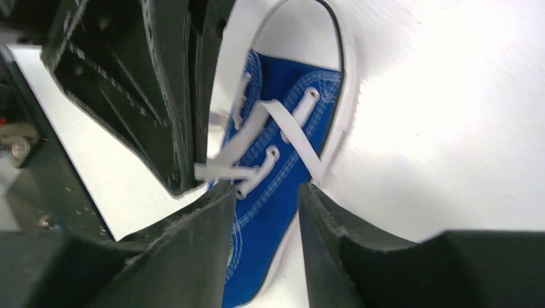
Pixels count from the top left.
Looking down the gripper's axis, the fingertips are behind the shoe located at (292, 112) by 6.2 cm.
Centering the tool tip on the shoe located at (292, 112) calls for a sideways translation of 1.7 cm to the right.
